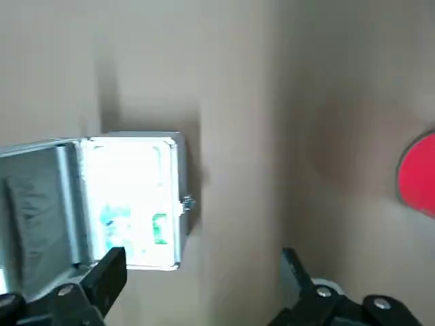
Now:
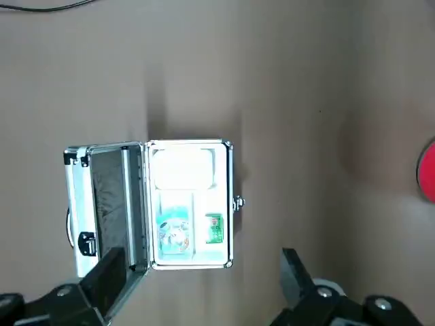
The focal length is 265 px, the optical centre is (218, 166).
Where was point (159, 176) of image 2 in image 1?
[101, 174]
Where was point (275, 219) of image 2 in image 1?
[237, 219]
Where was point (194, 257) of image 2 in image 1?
[141, 257]
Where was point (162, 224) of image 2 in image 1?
[108, 222]
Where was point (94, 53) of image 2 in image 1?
[41, 36]
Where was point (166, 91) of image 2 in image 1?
[119, 79]
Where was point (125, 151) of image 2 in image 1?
[61, 148]
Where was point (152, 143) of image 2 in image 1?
[90, 140]
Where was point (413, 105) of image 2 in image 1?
[397, 99]
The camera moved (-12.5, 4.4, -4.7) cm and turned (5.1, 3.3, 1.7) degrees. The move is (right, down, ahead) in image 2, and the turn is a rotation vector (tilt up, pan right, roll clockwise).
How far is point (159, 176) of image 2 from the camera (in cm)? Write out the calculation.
Same point in image 1: (101, 174)
Lens distortion: small
Without the rotation = (101, 174) rotated by (-5.1, -3.3, -1.7) degrees = (82, 202)
Shift in x = 82 - 159 = -77 px
Pixels from centre = 82 - 218 = -136 px
Depth = (focal length * move right - pixels from centre * move ahead) / shift = (265 * (-12.5) - (-136) * (-4.7)) / (-77) = (-3312.5 - 639.2) / (-77) = -3951.7 / (-77) = 51.3 cm
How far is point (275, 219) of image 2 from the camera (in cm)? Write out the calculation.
Same point in image 1: (237, 219)
Lens distortion: small
Without the rotation = (237, 219) rotated by (-5.1, -3.3, -1.7) degrees = (224, 243)
Shift in x = 224 - 275 = -51 px
Pixels from centre = 224 - 218 = 6 px
Depth = (focal length * move right - pixels from centre * move ahead) / shift = (265 * (-12.5) - 6 * (-4.7)) / (-51) = (-3312.5 - (-28.2)) / (-51) = -3284.3 / (-51) = 64.4 cm
